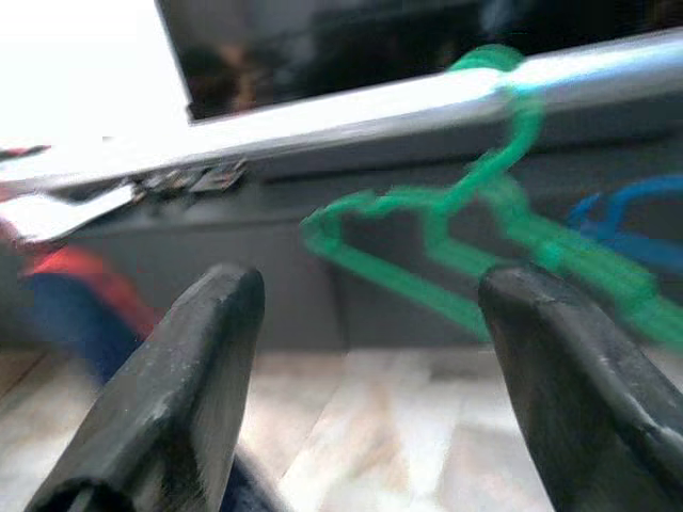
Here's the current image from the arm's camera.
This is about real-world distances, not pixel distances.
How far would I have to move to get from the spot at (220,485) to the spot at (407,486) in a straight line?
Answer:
It comes to 88.3 cm.
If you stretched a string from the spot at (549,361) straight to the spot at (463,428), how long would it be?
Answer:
Best guess: 94.7 cm.
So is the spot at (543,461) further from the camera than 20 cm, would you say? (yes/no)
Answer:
No
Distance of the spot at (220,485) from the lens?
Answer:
Roughly 7.1 cm from the viewpoint.
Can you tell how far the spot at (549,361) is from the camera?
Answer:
Around 7.0 cm.
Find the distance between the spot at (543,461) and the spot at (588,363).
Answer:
Around 2.4 cm.
